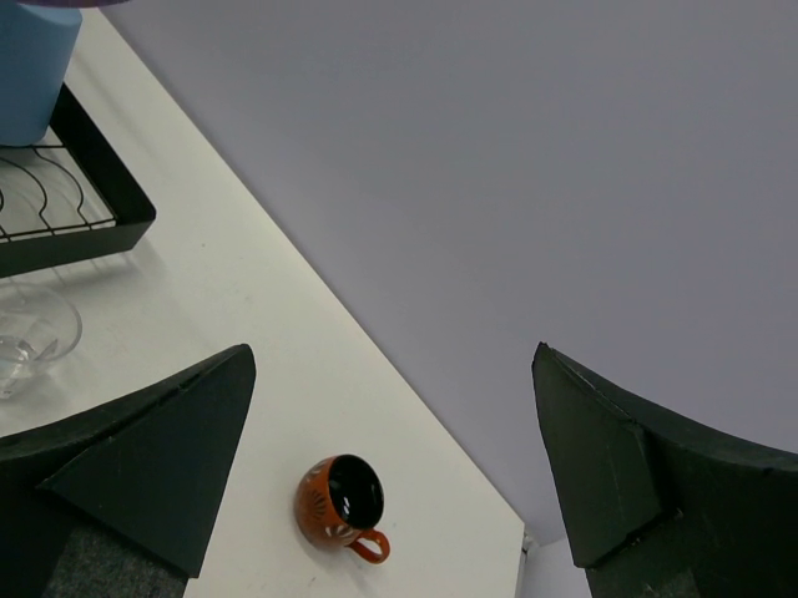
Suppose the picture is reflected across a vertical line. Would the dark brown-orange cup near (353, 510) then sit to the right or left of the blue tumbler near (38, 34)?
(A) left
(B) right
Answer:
(A) left
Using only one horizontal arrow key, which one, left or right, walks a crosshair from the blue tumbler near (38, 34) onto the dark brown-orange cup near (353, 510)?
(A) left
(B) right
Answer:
(B) right
